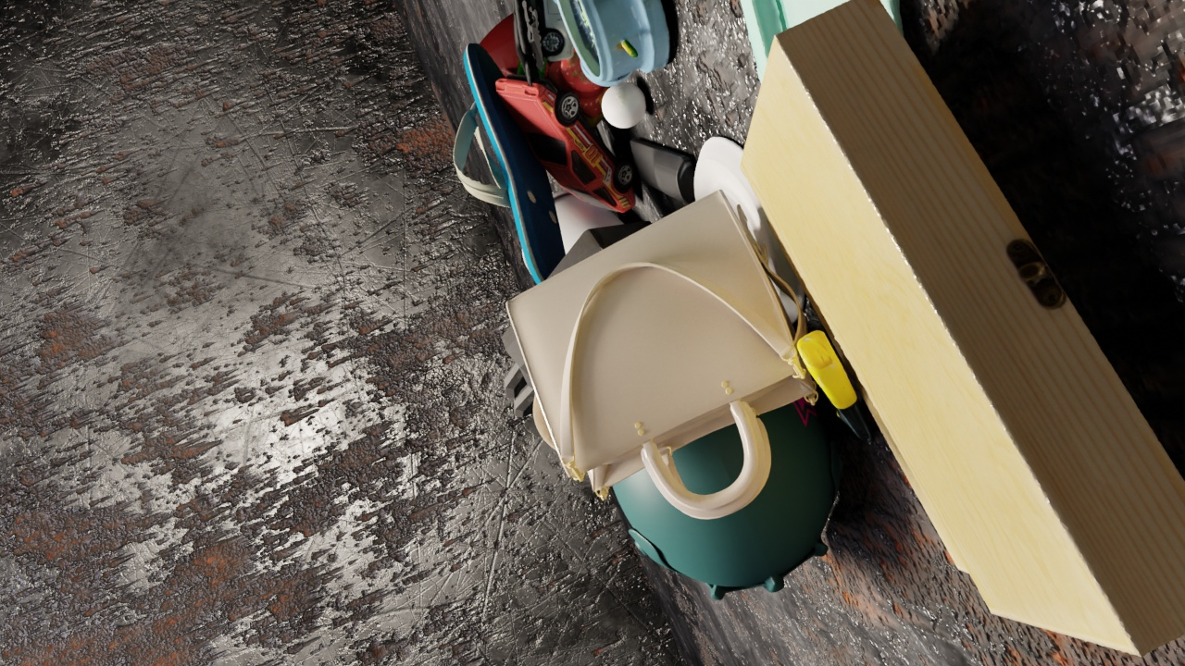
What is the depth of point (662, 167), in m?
0.772
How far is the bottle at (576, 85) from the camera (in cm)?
87.5
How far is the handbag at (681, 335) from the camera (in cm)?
56.8
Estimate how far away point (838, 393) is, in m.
0.533
